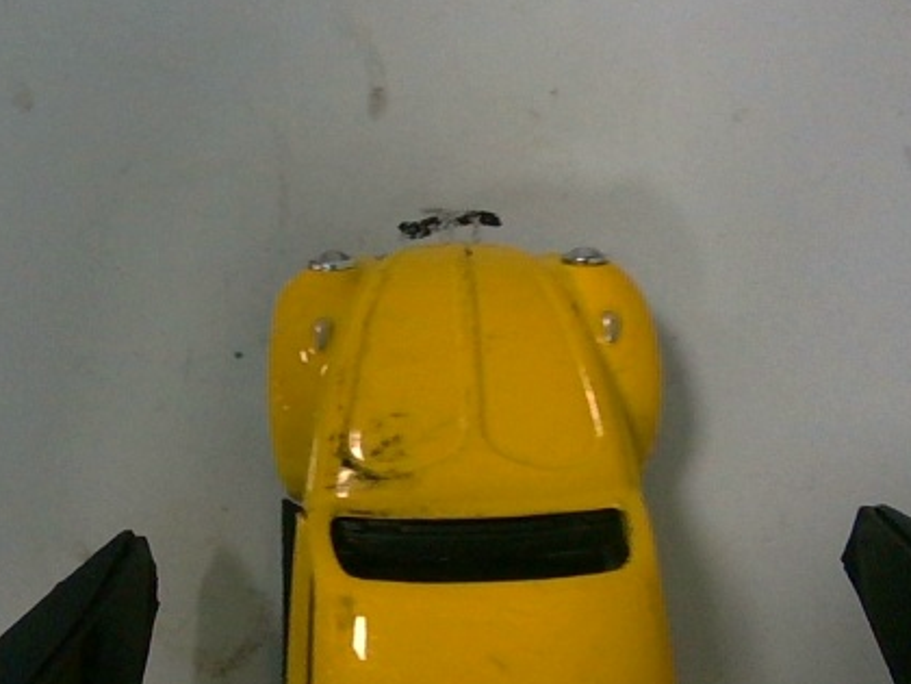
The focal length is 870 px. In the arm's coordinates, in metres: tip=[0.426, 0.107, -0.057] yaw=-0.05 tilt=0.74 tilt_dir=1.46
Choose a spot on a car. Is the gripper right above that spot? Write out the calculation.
Car: pixel (469, 552)
Spot straight below the gripper: (463, 538)
Error right in the image ≈ -0.002 m
Error up in the image ≈ -0.002 m
Image right, in the arm's axes = (cos(yaw), sin(yaw)) = (cos(-0.05), sin(-0.05)) = (0.999, -0.050)
Image up, in the arm's axes = (-sin(yaw), cos(yaw)) = (0.050, 0.999)
Move = error right · image right + error up · image up = -0.002 · (0.999, -0.050) + (-0.002) · (0.050, 0.999) = (-0.002, -0.002) m
Goal = tip + move = (0.426, 0.107) + (-0.002, -0.002) = (0.424, 0.105) m
Length of the move = √((-0.002)² + (-0.002)²) = 0.003 m
Lined up (within 0.02 m)? 0.003 < 0.02, so yes
